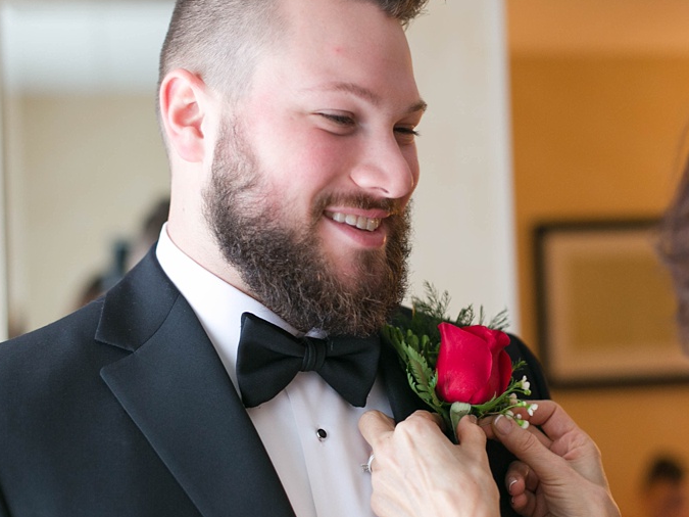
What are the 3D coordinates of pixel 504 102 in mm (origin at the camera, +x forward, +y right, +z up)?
(2592, 451, 438)

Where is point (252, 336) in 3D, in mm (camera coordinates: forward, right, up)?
(1150, -112, -96)

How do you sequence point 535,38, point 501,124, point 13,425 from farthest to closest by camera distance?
point 535,38 > point 501,124 > point 13,425

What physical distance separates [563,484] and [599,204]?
436cm

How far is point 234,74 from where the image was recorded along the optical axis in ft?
4.17

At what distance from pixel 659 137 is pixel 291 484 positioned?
472cm

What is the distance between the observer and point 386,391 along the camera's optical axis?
50.9 inches

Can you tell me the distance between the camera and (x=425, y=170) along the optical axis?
2.60 m

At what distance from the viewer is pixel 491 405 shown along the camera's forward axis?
120 centimetres

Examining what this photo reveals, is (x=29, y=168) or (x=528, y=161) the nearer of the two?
(x=29, y=168)

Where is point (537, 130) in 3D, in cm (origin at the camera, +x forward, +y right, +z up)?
(529, 111, 74)

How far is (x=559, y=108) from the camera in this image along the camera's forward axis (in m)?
5.30

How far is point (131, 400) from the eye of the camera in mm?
1120

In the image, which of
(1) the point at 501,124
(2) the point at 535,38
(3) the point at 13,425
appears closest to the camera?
(3) the point at 13,425

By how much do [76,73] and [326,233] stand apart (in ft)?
5.47

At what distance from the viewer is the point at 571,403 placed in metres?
5.25

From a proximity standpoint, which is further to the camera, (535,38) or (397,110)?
(535,38)

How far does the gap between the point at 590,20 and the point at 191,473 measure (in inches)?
164

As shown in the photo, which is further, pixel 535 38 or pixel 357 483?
pixel 535 38

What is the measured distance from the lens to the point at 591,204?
5.32 m

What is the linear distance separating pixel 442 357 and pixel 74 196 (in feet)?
5.77

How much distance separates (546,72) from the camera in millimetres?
5299

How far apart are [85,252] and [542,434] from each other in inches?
69.4
